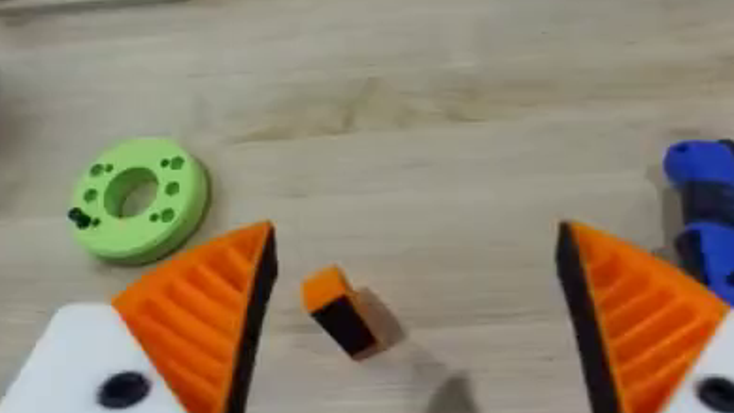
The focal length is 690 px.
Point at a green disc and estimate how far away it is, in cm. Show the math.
Location: (127, 238)
Opposite edges: (90, 249), (186, 153)
Apparent size = sqrt((186 - 90)**2 + (249 - 153)**2) = 136 px
Real size ~ 8.5 cm
Distance = focal length * real size / apparent size = 690 * 8.5 / 136 = 43.1 cm
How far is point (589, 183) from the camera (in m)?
0.420
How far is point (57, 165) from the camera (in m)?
0.495
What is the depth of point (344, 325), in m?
0.344
